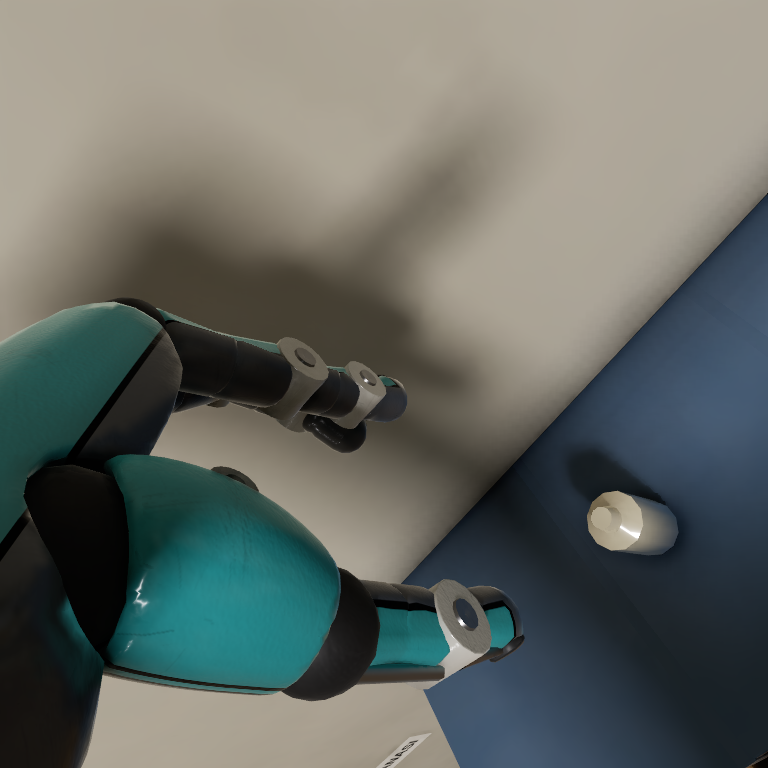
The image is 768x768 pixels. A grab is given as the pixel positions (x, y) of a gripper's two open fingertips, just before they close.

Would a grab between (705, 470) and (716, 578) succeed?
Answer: No

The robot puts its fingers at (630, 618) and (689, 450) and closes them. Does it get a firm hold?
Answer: Yes

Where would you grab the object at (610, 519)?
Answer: [[631, 584], [647, 470]]

